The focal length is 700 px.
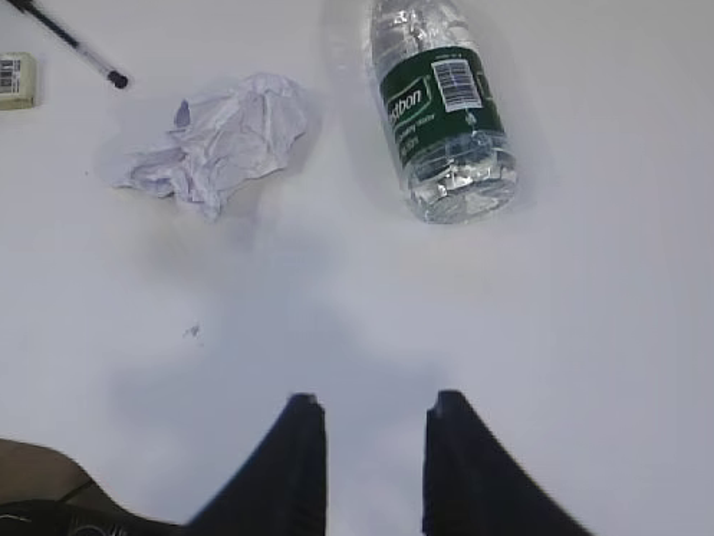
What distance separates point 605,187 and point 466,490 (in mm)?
378

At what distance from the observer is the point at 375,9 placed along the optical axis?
17.10 inches

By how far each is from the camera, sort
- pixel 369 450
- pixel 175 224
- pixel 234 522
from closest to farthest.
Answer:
pixel 234 522
pixel 369 450
pixel 175 224

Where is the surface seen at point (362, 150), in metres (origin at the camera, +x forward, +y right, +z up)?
(0.432, 0.004, 0.072)

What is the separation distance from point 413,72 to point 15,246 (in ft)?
0.798

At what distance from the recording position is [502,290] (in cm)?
40.6

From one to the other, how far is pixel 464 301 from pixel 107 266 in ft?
0.668

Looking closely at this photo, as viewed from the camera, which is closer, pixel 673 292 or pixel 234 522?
pixel 234 522

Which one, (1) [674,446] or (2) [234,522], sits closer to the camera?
(2) [234,522]

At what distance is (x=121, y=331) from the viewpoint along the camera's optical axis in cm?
39.2

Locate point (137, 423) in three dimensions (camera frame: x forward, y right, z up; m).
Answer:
(0.377, -0.116, -0.082)

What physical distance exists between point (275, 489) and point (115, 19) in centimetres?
43.6

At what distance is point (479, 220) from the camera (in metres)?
0.419

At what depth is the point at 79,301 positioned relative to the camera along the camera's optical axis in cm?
39.7

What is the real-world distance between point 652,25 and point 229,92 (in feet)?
0.944

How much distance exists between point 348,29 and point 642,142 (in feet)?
0.660

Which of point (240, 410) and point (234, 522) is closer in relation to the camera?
point (234, 522)

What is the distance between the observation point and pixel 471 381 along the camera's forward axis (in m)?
0.389

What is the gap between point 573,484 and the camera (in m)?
0.373

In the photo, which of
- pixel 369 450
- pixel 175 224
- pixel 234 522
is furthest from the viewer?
pixel 175 224

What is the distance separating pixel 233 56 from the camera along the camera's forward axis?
449mm

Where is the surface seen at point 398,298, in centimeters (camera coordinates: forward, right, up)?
(40.3, 2.4, -1.7)

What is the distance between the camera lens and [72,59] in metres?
0.444
